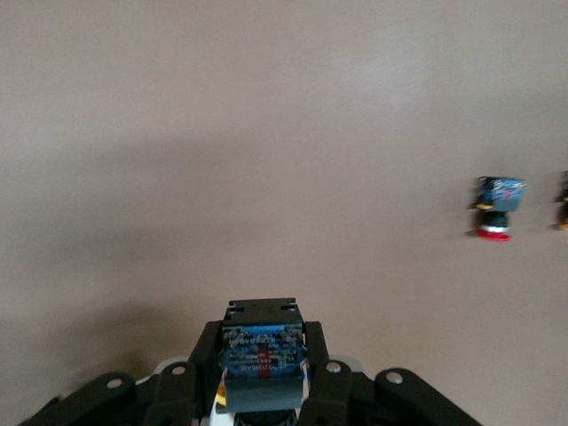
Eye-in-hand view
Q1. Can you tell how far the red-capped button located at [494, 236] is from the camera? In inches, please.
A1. Roughly 16.5 in.

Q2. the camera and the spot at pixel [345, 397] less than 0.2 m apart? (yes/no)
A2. Yes.

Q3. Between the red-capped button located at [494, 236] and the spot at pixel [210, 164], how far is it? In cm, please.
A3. Roughly 35.5 cm.

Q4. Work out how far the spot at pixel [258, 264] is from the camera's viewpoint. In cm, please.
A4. Roughly 44.2 cm.

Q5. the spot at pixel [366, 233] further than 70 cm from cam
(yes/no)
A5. No.

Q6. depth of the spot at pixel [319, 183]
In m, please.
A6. Roughly 0.417 m.

